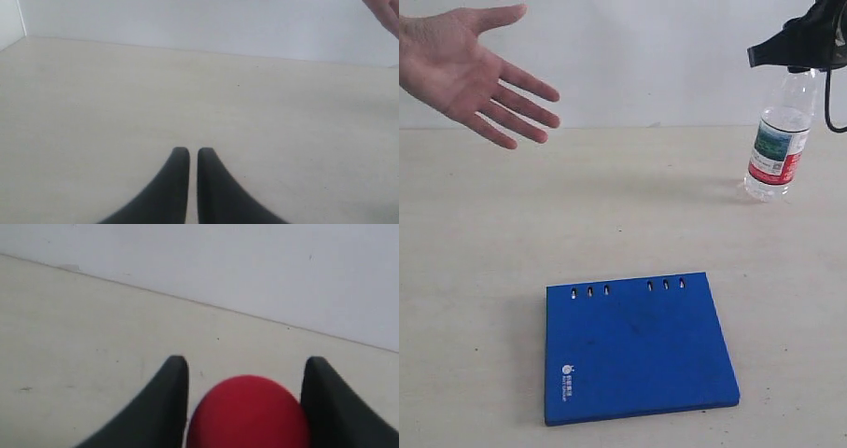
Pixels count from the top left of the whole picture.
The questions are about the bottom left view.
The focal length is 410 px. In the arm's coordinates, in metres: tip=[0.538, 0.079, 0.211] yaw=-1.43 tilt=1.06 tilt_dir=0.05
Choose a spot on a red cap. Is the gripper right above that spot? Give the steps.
Red cap: pixel (248, 431)
Where the gripper would land: (249, 387)
Gap right in the picture ~ -0.004 m
Gap up in the picture ~ -0.018 m
Picture right, in the arm's axes = (cos(yaw), sin(yaw)) = (cos(-1.43), sin(-1.43)) = (0.140, -0.990)
Picture up, in the arm's axes = (-sin(yaw), cos(yaw)) = (0.990, 0.140)
Move = gap right * picture right + gap up * picture up = -0.004 * (0.140, -0.990) + (-0.018) * (0.990, 0.140) = (-0.018, 0.001) m
Target = tip + move = (0.538, 0.079) + (-0.018, 0.001) = (0.520, 0.080) m
Length of the move = sqrt((-0.018)**2 + 0.001**2) = 0.018 m
Lined up (within 0.02 m)? 0.018 < 0.02, so yes
